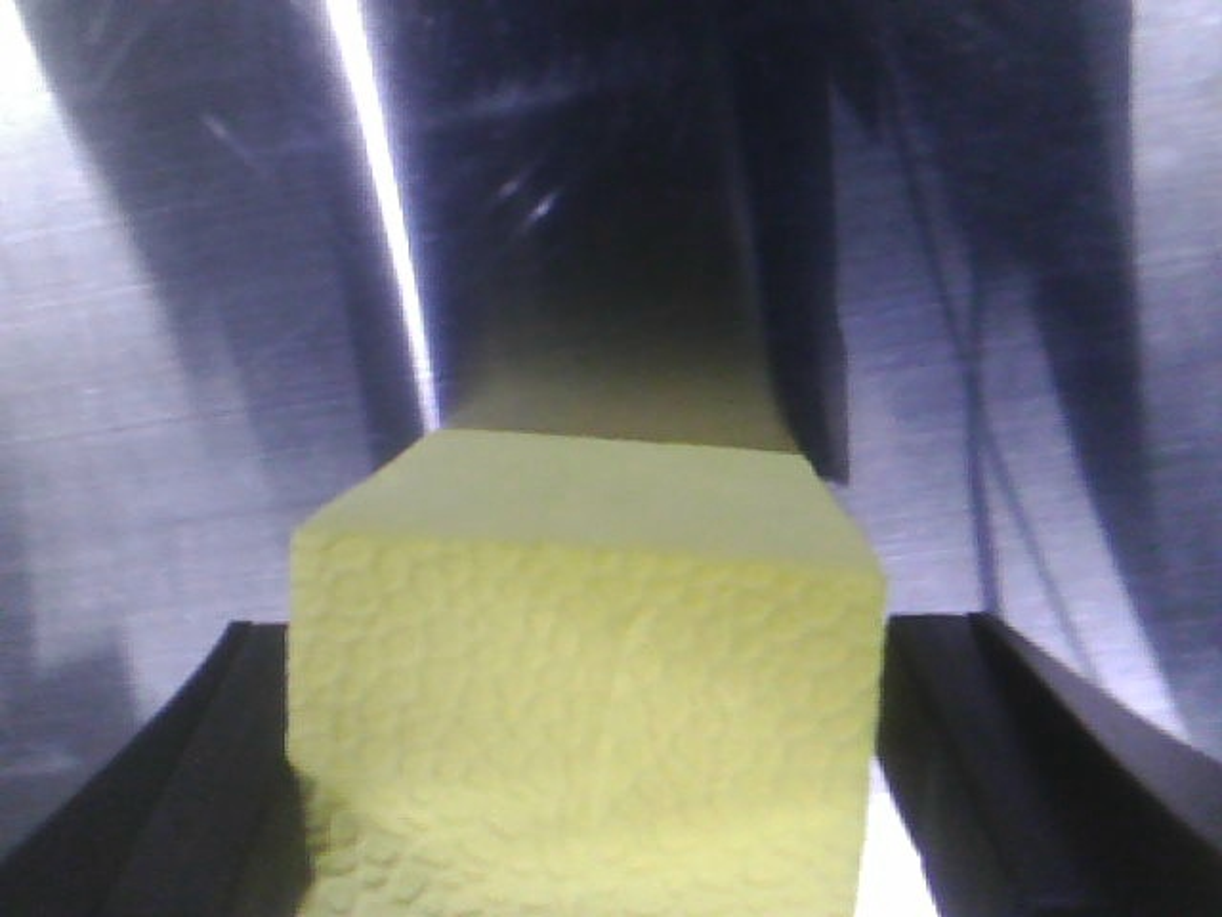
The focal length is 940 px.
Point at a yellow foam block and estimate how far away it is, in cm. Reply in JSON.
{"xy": [583, 660], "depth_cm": 8.9}
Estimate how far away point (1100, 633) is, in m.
0.148
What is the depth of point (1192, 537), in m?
0.149
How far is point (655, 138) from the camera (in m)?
0.136
